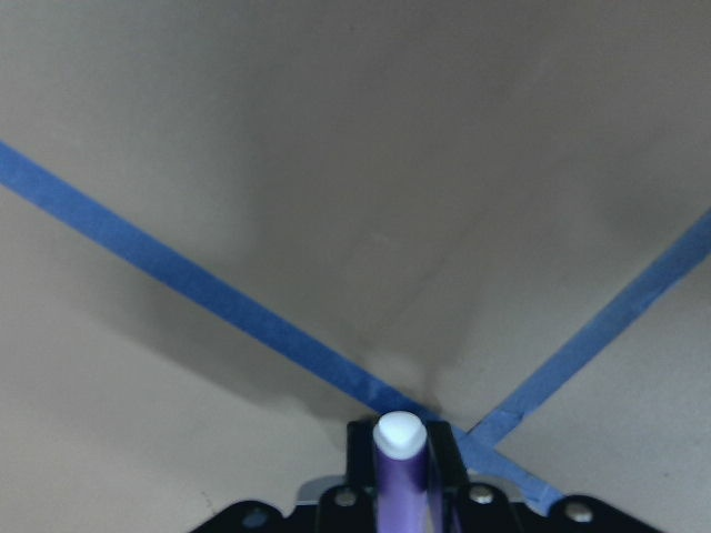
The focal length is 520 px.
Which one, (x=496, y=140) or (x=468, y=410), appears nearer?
(x=496, y=140)

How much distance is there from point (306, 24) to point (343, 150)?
0.033 meters

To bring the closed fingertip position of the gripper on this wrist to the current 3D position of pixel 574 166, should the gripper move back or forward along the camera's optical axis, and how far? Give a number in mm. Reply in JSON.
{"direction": "back", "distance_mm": 20}

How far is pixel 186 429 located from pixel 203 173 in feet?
0.292

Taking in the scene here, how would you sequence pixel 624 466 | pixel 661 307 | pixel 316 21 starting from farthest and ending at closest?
1. pixel 624 466
2. pixel 661 307
3. pixel 316 21

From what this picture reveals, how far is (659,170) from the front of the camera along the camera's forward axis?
0.460 feet

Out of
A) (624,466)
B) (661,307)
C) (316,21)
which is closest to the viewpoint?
(316,21)

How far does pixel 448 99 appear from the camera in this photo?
0.135 metres

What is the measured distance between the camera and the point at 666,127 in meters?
0.136

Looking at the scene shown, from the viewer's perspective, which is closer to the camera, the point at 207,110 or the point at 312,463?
the point at 207,110

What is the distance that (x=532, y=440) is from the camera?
0.569 feet

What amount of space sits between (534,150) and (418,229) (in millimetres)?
38

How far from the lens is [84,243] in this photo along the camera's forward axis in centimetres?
15.6

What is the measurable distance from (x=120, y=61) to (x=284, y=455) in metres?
0.133

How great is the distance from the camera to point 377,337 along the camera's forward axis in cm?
16.2

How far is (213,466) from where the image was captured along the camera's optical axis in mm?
182

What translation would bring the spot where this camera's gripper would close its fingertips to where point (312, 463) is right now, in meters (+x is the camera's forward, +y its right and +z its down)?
(0.019, -0.028, 0.011)

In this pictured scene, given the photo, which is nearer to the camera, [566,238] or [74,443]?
[566,238]

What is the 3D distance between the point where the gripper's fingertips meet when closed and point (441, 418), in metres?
0.021

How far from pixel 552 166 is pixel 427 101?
39 mm

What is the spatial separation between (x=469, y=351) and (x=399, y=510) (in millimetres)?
65

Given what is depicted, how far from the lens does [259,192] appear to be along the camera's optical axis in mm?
147

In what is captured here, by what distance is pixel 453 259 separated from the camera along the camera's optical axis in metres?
0.152

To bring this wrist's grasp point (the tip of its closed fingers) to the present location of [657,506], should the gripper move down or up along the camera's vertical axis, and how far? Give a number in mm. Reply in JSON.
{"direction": "down", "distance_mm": 26}

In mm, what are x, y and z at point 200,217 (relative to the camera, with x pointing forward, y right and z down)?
(151, -46, -15)

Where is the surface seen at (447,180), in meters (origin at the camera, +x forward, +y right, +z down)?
(0.143, 0.025, -0.025)

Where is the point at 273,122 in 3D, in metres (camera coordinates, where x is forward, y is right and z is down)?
(0.140, -0.023, -0.040)
